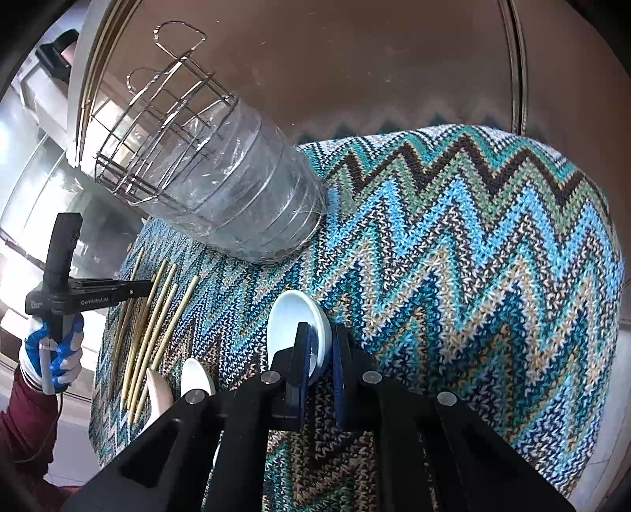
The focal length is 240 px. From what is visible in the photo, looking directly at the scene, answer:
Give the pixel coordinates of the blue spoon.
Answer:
(294, 319)

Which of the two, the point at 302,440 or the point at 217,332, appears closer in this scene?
the point at 302,440

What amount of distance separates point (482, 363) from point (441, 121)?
6.83 inches

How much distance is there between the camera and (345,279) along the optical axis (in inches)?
5.28

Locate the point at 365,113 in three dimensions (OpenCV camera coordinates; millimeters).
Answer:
(37, -130, 172)

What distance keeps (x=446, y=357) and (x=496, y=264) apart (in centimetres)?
5.0

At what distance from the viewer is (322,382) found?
11.8 centimetres

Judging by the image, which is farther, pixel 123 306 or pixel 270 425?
pixel 123 306

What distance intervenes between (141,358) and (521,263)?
344 mm

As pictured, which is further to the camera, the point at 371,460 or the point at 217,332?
the point at 217,332

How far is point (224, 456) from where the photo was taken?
41 millimetres

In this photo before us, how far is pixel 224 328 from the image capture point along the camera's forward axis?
169mm

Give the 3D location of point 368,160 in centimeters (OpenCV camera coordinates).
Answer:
(3.5, -8.1, 16.8)

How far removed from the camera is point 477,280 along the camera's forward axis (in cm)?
9.6

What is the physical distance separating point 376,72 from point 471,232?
5.21 inches

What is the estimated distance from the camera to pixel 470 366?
0.08 meters

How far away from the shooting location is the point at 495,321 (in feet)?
0.28

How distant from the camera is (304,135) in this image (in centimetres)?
21.7
